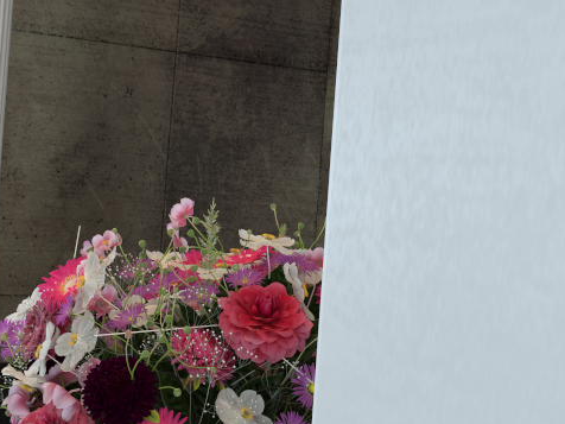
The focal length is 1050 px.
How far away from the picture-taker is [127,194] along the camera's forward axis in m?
4.18

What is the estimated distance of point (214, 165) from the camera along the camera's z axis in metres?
4.37

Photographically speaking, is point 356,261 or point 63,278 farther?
point 63,278

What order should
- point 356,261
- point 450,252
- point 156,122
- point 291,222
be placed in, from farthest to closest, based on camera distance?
1. point 291,222
2. point 156,122
3. point 356,261
4. point 450,252

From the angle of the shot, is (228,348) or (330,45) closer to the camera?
(228,348)

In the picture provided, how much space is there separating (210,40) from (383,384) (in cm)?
409

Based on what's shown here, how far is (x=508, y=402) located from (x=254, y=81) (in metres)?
4.22

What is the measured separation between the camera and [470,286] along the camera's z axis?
293mm

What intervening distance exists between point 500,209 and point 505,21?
0.05 metres

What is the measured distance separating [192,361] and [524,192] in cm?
84

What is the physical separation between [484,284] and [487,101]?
5 centimetres

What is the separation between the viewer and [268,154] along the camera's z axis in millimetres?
4505

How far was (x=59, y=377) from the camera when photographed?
4.00ft

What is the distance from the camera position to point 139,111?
4.18 metres

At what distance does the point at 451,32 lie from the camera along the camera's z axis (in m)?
0.30

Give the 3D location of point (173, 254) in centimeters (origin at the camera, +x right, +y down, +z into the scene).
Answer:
(-13, 5, 123)

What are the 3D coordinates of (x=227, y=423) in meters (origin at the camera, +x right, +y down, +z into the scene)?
(-0.06, 0.21, 1.05)

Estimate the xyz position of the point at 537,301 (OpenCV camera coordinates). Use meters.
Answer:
(0.06, 0.02, 0.27)

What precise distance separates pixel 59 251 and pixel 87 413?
2983 mm

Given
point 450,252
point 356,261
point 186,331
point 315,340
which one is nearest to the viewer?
point 450,252

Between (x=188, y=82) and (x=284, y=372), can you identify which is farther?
(x=188, y=82)

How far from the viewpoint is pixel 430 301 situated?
31cm

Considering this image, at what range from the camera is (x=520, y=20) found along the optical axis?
28 cm
